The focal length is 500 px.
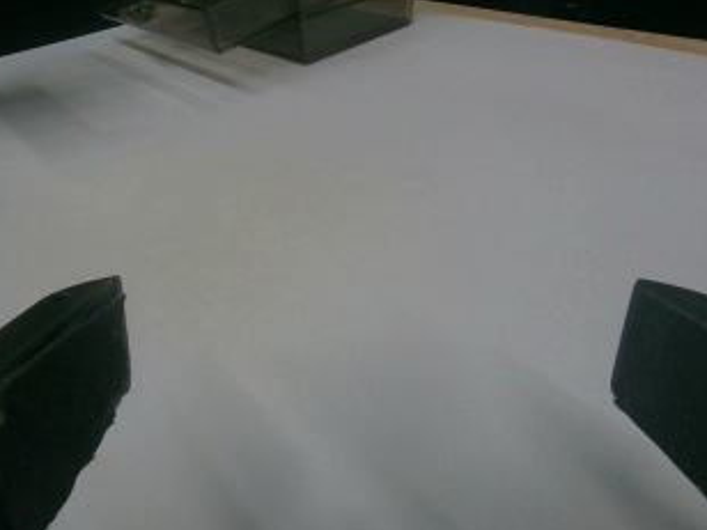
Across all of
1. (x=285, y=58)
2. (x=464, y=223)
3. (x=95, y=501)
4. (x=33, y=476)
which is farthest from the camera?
(x=285, y=58)

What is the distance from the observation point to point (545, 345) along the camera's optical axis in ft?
0.57

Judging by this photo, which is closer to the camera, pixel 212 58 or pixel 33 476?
pixel 33 476

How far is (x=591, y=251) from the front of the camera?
210 mm

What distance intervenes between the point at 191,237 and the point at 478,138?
0.17 m

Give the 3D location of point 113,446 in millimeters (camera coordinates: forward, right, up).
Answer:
(151, -75, -57)

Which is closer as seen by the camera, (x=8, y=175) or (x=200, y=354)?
(x=200, y=354)

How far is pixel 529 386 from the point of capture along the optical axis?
0.16m

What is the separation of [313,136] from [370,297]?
14.2 centimetres

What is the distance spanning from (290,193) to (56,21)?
44.3 centimetres

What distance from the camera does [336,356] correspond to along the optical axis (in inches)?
6.87

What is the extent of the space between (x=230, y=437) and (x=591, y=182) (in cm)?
20.2

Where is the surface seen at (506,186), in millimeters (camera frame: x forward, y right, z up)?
(249, 74, 38)

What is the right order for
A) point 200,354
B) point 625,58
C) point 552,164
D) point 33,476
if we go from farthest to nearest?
1. point 625,58
2. point 552,164
3. point 200,354
4. point 33,476

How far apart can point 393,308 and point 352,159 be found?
0.12 meters

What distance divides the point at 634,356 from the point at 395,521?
7.8 centimetres

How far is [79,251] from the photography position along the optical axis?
0.23 meters

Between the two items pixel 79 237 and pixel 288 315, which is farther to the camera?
pixel 79 237

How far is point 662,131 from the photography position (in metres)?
0.28

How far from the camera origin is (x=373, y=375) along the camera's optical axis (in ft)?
0.55

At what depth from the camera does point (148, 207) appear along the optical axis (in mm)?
251

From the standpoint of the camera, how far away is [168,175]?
0.27 metres

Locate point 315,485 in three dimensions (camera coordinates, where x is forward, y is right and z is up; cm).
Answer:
(14.0, -1.1, -6.2)
